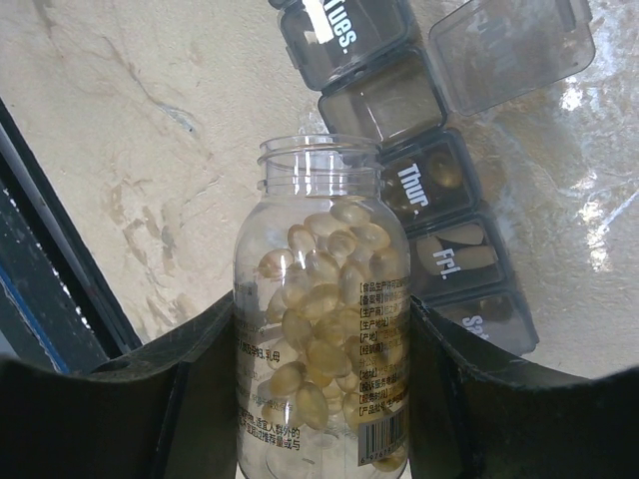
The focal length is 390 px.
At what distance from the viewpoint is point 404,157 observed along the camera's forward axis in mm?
130

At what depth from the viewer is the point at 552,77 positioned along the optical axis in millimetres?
124

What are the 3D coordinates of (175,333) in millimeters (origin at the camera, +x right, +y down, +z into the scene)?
(-37, 21, 94)

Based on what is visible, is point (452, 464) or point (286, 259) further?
point (286, 259)

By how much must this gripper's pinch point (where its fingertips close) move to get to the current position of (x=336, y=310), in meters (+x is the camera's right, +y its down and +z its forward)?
(0.004, -0.002, -0.052)

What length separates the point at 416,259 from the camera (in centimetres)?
14.3

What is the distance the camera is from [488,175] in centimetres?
14.3

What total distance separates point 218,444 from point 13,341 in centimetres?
33.2

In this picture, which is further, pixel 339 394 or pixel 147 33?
pixel 147 33

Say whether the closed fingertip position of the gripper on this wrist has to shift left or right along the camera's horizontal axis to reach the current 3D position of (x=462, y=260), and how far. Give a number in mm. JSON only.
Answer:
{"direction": "right", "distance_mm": 49}

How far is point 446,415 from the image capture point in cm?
8.2

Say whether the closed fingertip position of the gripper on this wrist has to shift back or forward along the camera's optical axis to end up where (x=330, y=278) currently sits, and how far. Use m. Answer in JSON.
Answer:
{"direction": "back", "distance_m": 0.051}

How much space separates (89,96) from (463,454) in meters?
0.230

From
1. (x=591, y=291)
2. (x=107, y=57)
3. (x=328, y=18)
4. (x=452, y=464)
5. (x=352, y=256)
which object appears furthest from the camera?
(x=107, y=57)

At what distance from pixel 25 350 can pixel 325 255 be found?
1.143 feet

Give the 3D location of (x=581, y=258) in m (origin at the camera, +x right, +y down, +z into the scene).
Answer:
(0.092, 0.005, 0.141)

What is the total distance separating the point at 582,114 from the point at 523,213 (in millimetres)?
37

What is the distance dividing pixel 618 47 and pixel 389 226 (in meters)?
0.088

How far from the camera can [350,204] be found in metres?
0.104

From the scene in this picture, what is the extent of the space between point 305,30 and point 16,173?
9.48 inches

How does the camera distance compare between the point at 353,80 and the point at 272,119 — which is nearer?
the point at 353,80

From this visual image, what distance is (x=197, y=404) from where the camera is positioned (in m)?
0.080

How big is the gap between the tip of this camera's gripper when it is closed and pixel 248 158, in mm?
74

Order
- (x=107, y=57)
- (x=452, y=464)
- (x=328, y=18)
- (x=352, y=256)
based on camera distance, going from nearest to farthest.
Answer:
(x=452, y=464) < (x=352, y=256) < (x=328, y=18) < (x=107, y=57)

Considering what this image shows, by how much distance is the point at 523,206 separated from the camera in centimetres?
14.2

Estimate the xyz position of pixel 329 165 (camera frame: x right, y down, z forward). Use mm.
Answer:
(1, -21, 103)

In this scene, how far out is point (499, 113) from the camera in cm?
13.4
